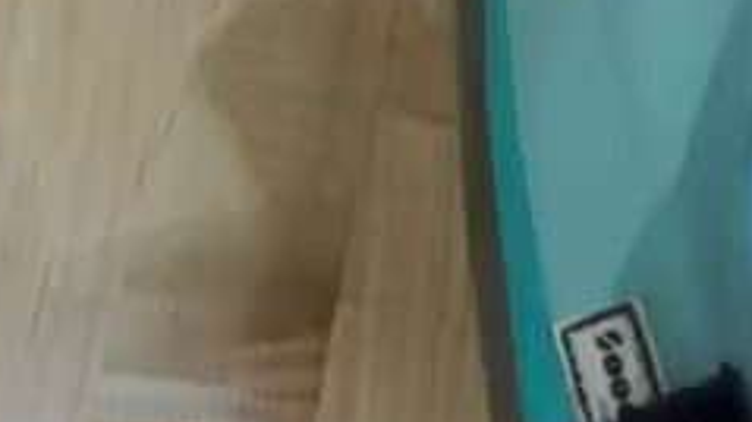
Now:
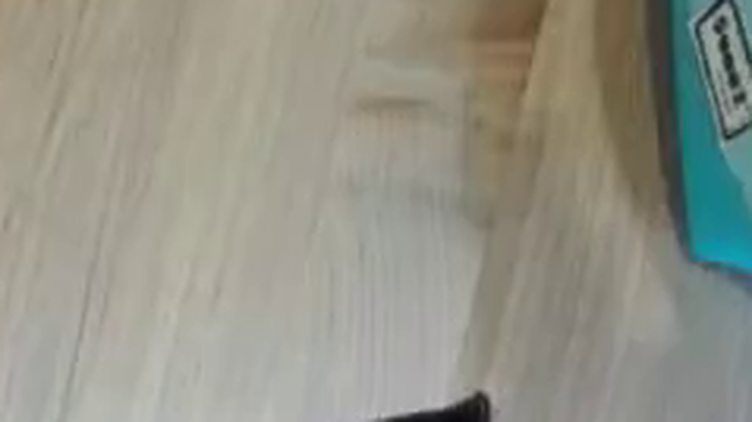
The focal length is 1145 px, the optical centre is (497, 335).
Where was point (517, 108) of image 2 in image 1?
[311, 418]
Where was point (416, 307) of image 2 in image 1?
out of view
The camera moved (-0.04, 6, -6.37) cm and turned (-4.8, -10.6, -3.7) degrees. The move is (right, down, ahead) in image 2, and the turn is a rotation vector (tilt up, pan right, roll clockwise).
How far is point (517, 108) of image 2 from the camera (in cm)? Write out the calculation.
In image 1: (311, 418)
Lens distortion: small
Without the rotation = (311, 418) rotated by (4.8, 10.6, 3.7) degrees = (523, 316)
Parallax in y = 316 - 108 = 208 px
Pixels from centre = 316 - 335 = -19 px
Depth = (focal length * move down - pixels from centre * move ahead) / parallax = (1145 * 6 - (-19) * (-6.37)) / 208 = (6870 - 121.03) / 208 = 6748.97 / 208 = 32.4 cm
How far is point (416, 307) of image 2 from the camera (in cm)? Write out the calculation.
In image 1: out of view, so can't triangulate
Depth: about 30.7 cm
